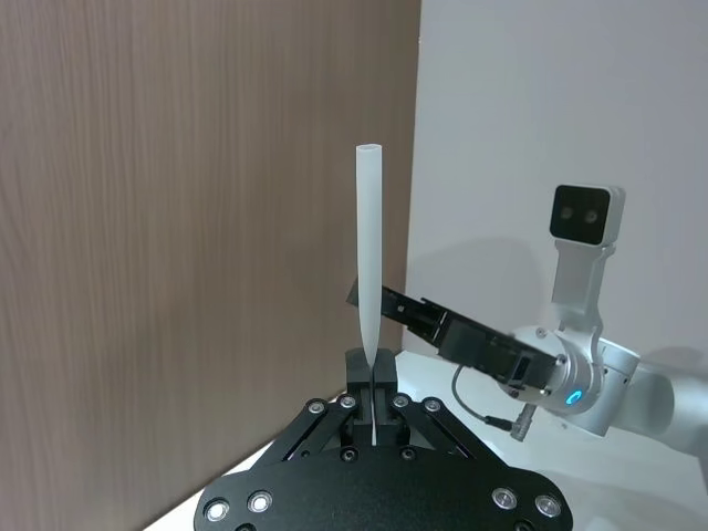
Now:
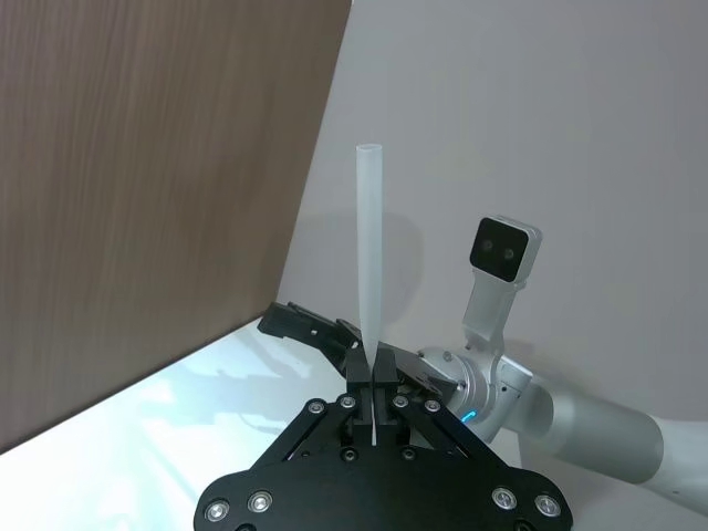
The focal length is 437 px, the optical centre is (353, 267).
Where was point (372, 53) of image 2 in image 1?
[446, 92]
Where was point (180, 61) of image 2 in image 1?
[275, 152]
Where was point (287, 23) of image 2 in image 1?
[360, 92]
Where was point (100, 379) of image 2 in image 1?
[254, 431]
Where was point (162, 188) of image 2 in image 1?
[278, 259]
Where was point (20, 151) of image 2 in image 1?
[170, 253]
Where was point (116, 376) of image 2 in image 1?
[267, 427]
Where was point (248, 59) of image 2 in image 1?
[332, 132]
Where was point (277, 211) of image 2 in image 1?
[385, 258]
